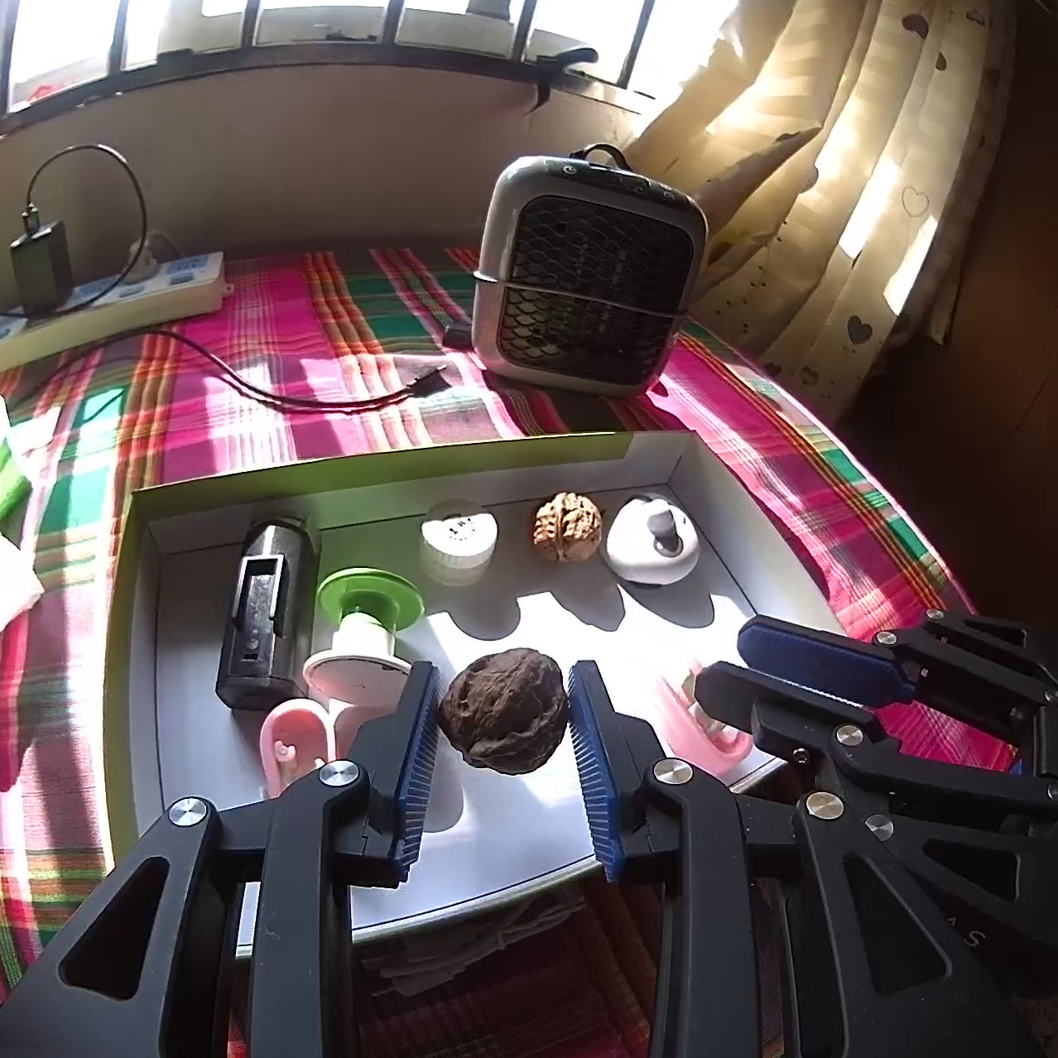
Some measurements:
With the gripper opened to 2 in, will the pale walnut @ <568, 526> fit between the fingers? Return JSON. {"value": true}
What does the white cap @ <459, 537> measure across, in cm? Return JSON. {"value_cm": 2.6}
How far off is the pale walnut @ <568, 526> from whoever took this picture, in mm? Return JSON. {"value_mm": 186}
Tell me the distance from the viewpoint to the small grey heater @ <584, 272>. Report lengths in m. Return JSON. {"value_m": 0.231}
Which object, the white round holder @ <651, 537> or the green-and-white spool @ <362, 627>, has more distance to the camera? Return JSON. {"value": "white round holder"}
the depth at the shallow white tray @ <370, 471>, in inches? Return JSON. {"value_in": 7.0}
